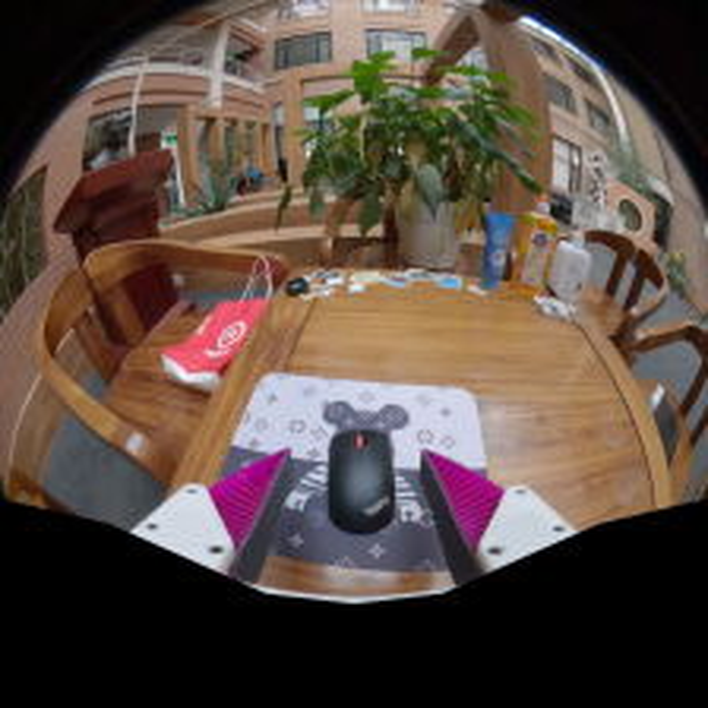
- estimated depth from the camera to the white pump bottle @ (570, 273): 0.44 m
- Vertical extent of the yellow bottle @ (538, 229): 0.18 m
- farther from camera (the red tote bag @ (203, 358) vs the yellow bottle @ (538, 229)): The red tote bag
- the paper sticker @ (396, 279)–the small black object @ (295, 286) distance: 0.20 m
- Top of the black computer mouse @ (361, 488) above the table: 0.03 m
